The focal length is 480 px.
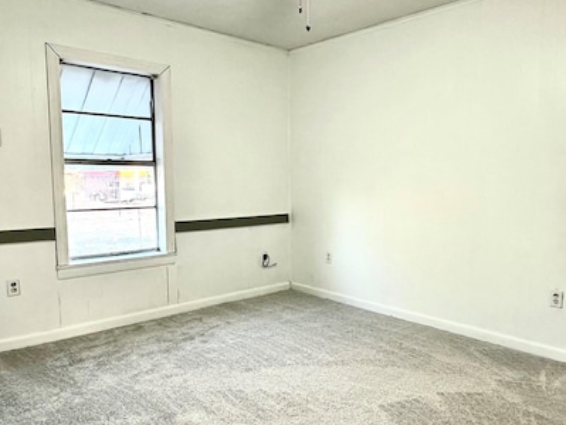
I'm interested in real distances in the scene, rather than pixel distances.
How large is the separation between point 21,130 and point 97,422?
212 cm

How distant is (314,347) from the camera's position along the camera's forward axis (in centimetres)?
338

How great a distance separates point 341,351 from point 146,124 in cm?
251

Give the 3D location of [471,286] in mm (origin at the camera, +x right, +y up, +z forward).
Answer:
(1425, -559, 3563)

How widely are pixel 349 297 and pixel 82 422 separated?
2.68 metres

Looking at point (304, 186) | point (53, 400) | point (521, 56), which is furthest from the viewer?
point (304, 186)

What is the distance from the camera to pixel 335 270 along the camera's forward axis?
4.64 meters

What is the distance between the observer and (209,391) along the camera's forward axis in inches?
107

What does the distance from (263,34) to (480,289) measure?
9.57 feet

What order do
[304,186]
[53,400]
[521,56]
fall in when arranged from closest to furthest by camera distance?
[53,400], [521,56], [304,186]

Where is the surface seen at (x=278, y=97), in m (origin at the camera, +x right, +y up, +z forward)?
(-0.04, 1.18, 4.94)

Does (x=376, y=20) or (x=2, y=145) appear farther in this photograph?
(x=376, y=20)

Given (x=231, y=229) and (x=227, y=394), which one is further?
(x=231, y=229)

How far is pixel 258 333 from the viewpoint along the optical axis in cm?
369

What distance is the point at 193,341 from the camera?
3526 millimetres

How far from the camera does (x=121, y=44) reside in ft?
12.6

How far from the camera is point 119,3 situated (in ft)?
12.1

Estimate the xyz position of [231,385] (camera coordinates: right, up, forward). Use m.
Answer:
(-0.30, -1.02, 2.79)

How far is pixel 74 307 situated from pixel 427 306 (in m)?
2.78

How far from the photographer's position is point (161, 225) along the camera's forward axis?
166 inches

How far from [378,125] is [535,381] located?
2329 millimetres

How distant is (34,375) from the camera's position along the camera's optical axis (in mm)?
2954
